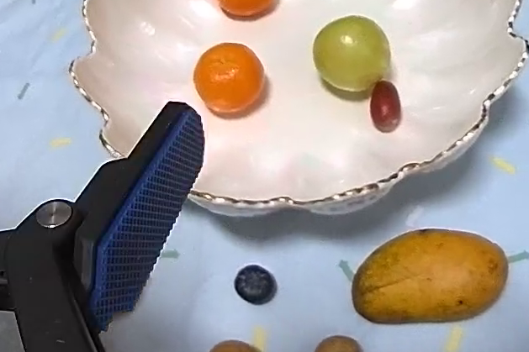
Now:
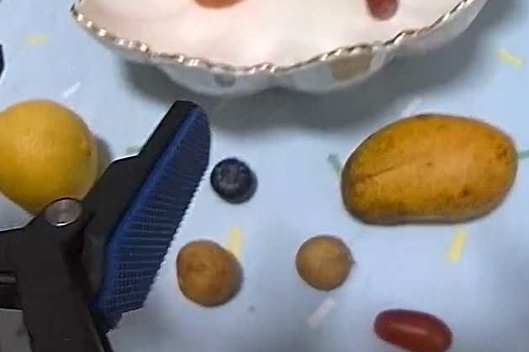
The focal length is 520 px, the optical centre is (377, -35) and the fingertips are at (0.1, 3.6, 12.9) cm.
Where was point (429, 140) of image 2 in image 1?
[429, 257]
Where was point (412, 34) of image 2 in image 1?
[414, 167]
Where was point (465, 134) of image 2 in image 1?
[461, 251]
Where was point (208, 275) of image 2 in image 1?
out of view
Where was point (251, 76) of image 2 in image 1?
[270, 205]
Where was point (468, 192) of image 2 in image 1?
[463, 302]
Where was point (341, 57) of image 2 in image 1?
[351, 196]
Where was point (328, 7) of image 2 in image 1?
[336, 120]
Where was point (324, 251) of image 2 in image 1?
[338, 349]
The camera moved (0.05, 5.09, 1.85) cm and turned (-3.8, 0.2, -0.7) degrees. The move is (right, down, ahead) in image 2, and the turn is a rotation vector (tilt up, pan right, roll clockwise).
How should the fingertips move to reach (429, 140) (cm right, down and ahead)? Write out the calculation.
In image 1: (429, 257)
Lens distortion: too large to triangulate
Estimated depth ≈ 20.7 cm
Right of the camera ≈ 2.1 cm
Down from the camera ≈ 7.3 cm
Offset = (right, down, depth) - fingertips = (2.1, 7.3, 20.7) - (0.1, 3.6, 12.9) = (2.0, 3.7, 7.8) cm
Is that point where the fingertips would close? no
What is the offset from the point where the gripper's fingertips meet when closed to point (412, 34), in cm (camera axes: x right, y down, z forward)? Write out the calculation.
In image 1: (414, 167)
Lens distortion: too large to triangulate
Estimated depth ≈ 21.9 cm
Right of the camera = (x - centre x) * depth / focal length = (412 - 377) * 21.9 / 520 = 1.5 cm
Down from the camera = (y - centre y) * depth / focal length = (34 - (-35)) * 21.9 / 520 = 2.9 cm
Offset = (right, down, depth) - fingertips = (1.5, 2.9, 21.9) - (0.1, 3.6, 12.9) = (1.4, -0.7, 9.0) cm
Is that point where the fingertips would close? no
